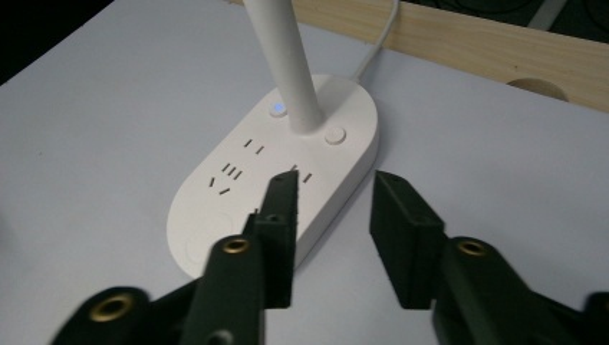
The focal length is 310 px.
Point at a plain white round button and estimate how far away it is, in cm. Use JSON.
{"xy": [333, 134], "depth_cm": 21.5}
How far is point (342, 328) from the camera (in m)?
0.183
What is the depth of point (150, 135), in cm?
30.5
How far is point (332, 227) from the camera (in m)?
0.216
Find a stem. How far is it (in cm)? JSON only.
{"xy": [287, 65], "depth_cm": 17.3}
